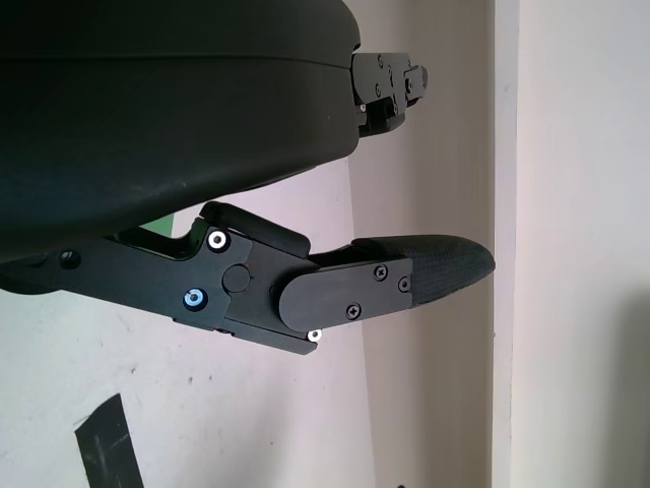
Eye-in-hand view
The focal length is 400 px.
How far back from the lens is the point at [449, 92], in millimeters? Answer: 562 mm
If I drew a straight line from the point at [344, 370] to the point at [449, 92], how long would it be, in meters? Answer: 0.420 m
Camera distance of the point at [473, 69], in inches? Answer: 21.5 in
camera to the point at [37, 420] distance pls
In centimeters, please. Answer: 17.1 cm
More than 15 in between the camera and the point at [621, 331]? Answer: yes
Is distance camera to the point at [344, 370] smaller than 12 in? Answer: no
